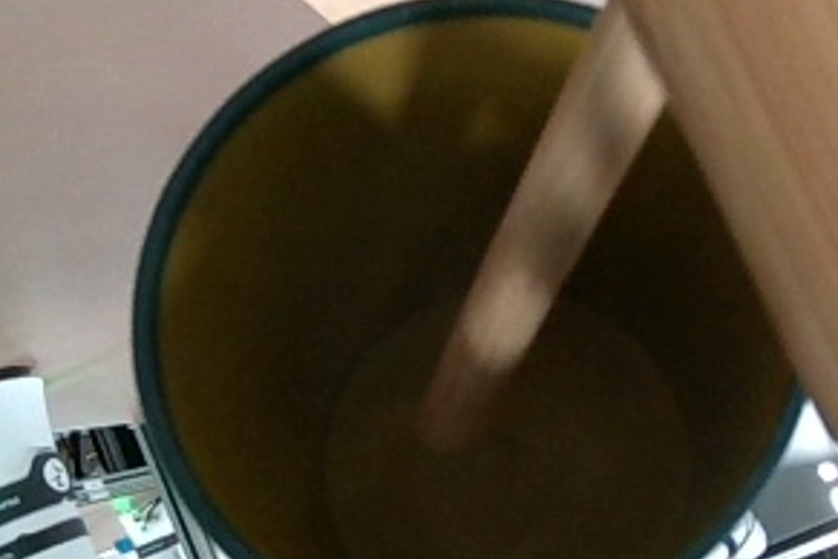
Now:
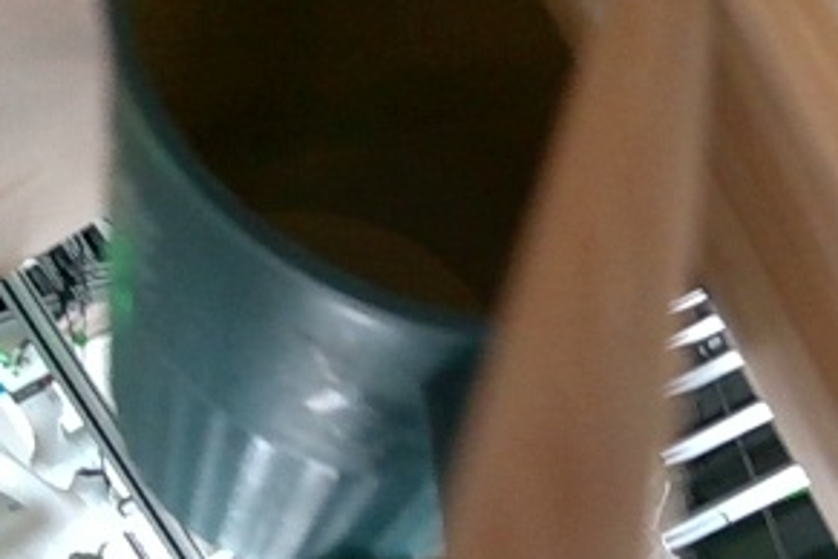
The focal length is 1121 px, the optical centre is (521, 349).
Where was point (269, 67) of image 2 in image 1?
moved
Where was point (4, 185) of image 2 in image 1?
hidden
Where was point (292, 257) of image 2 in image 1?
moved
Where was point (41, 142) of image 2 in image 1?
hidden
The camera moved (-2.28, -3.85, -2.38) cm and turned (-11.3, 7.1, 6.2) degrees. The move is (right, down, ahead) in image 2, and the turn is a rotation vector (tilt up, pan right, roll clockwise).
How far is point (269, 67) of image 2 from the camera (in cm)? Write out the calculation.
Same point in image 1: it moved, so can't triangulate
Depth ≈ 15.5 cm
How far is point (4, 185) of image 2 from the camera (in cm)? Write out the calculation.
Same point in image 1: hidden, so can't triangulate
Depth ≈ 117.2 cm
